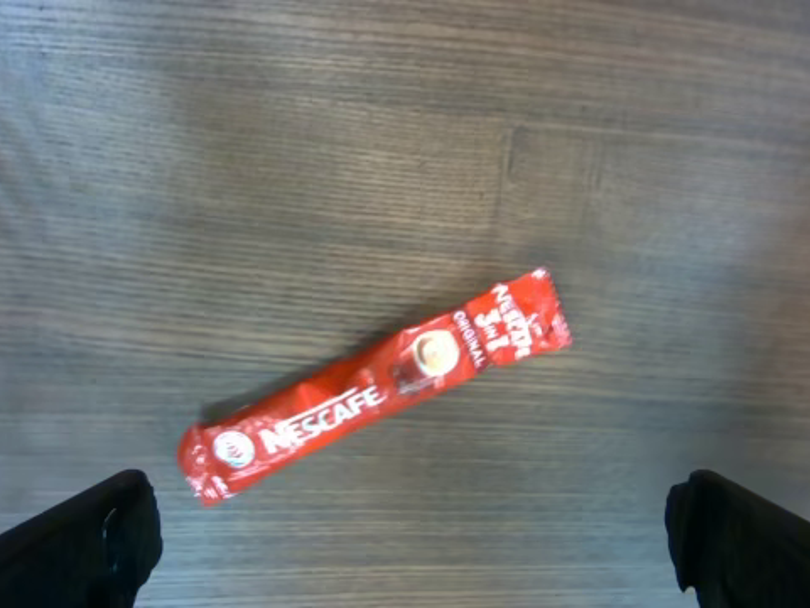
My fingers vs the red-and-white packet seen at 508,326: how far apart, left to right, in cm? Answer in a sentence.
Measured sideways from the fingers, the position of the red-and-white packet seen at 508,326 is 3.4cm right.
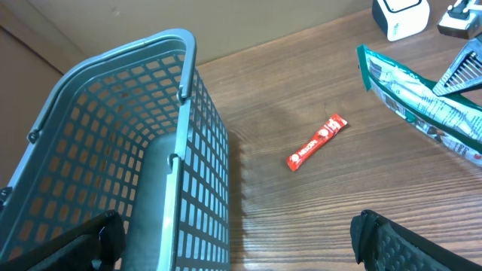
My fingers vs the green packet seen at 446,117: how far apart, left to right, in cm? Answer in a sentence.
Measured sideways from the fingers, the position of the green packet seen at 446,117 is 31.5cm right.
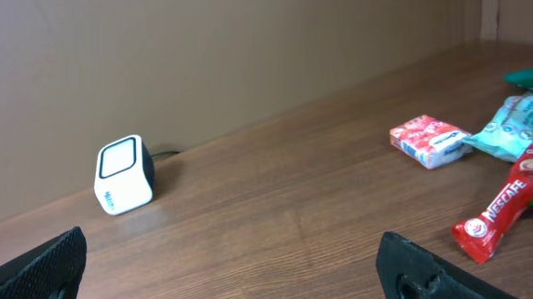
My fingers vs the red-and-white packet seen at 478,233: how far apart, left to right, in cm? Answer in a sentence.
Measured sideways from the fingers, the position of the red-and-white packet seen at 478,233 is 20.2cm right.
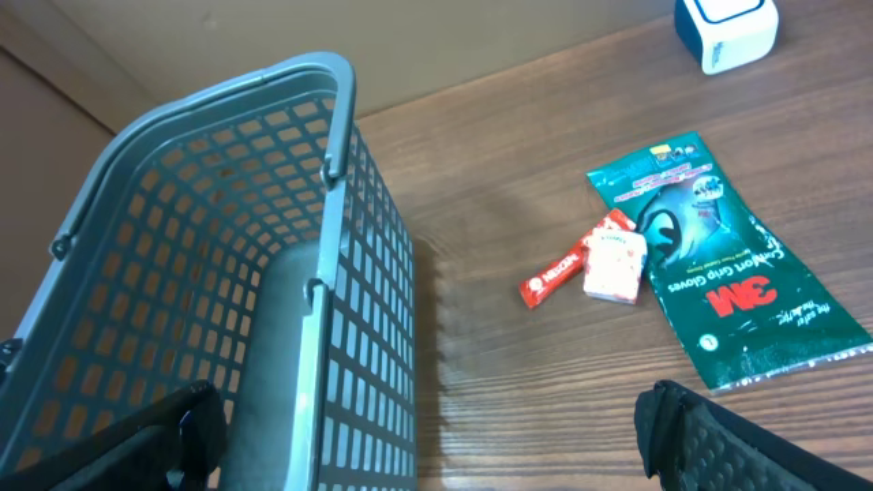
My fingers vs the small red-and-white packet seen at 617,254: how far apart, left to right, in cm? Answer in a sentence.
Measured sideways from the fingers, the position of the small red-and-white packet seen at 617,254 is 19.4cm right.
